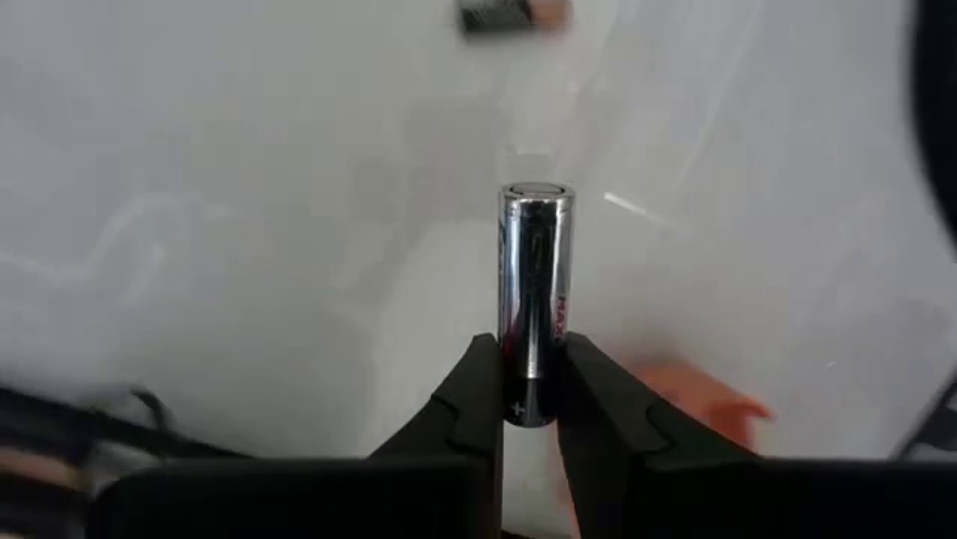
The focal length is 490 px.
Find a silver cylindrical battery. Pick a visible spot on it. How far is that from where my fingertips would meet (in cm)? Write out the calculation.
Where the fingertips would meet: pixel (526, 359), depth ≈ 11.0 cm
Silver cylindrical battery: pixel (537, 292), depth ≈ 8.7 cm
Ahead = object depth - fingertip depth = 8.7 - 11.0 = -2.3 cm
Right of the fingertips ≈ 0.0 cm
Down from the fingertips ≈ -1.6 cm
Total distance = √(ahead² + right² + down²) = √((-2.3)² + 0.0² + (-1.6)²) = 2.8 cm
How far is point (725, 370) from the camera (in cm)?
28.4
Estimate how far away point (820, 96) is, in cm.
24.1
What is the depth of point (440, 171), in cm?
23.4
